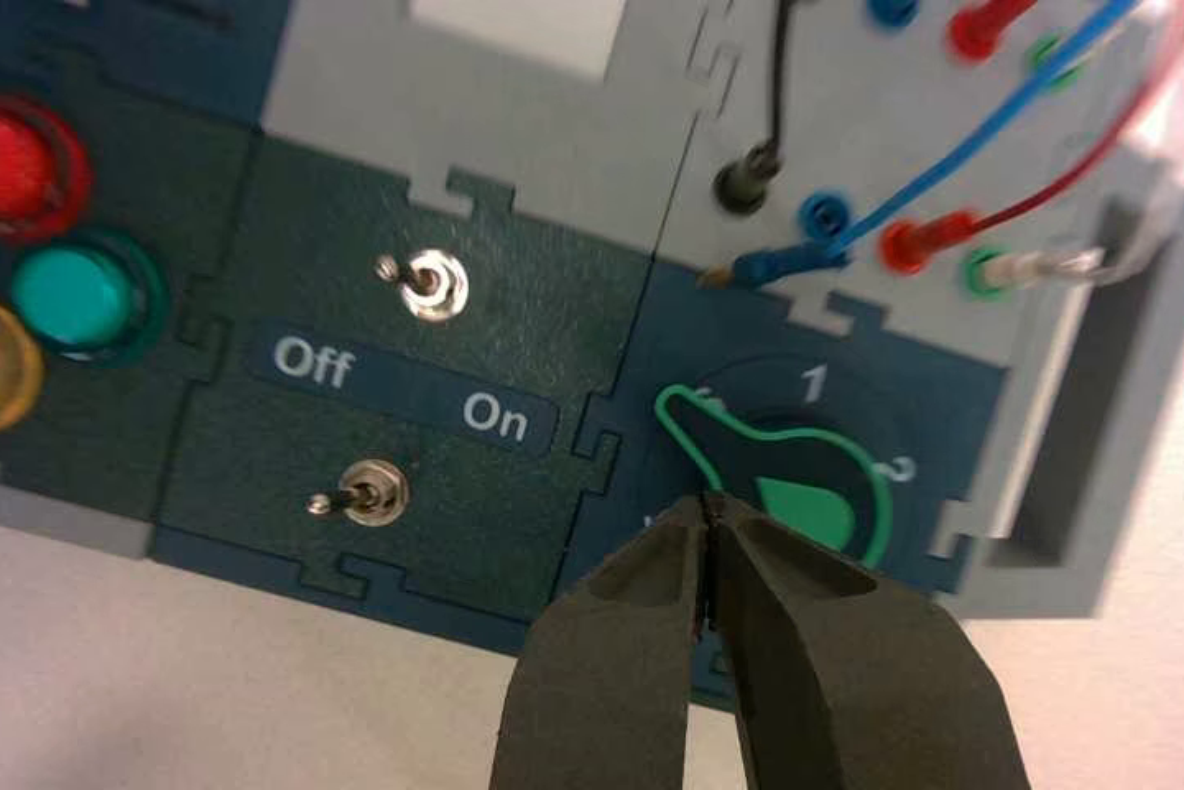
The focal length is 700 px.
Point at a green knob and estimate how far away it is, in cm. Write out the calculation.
Position in the image: (71, 287)
Edge pixels: (53, 341), (95, 250)
Span in pixels = √((95 − 53)² + (341 − 250)²) = 100 px
Physical span ≈ 2.3 cm
Distance from the camera = focal length × physical span ÷ span in pixels = 700 × 2.3 ÷ 100 = 16.1 cm
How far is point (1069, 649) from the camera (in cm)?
29.2
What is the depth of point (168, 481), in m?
0.172
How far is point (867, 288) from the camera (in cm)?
18.3
